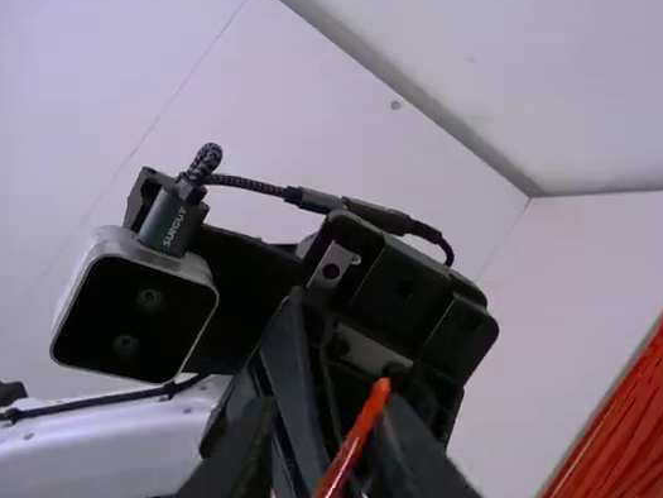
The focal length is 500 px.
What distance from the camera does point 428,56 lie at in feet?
2.483

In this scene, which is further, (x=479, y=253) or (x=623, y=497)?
(x=479, y=253)

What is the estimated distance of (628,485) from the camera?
41.2cm

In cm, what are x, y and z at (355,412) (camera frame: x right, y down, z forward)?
(0.7, 4.9, 14.9)

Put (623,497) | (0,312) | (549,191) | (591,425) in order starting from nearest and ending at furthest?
(623,497) < (591,425) < (0,312) < (549,191)

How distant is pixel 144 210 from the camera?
6.32 inches

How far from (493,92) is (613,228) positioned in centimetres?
25.3

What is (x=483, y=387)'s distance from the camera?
68.4 cm

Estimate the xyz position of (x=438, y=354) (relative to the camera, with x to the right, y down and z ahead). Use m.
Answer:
(0.035, 0.034, 0.163)

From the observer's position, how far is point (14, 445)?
268 mm

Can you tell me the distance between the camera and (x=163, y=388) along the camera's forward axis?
293mm

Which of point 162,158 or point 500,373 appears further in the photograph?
point 162,158

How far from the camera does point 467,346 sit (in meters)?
0.163

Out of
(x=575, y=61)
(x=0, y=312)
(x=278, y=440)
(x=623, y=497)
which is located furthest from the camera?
(x=0, y=312)

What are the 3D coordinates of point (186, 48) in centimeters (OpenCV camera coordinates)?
(-23.6, -32.5, 79.3)

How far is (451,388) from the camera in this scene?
158 millimetres

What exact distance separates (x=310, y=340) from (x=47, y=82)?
2.671ft

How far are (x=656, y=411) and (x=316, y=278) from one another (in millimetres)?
404

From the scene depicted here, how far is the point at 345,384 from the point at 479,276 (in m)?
0.787

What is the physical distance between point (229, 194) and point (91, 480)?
58.8 centimetres

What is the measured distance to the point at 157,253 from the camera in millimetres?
155

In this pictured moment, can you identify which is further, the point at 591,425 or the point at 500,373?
the point at 500,373

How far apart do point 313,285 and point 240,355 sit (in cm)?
3.9
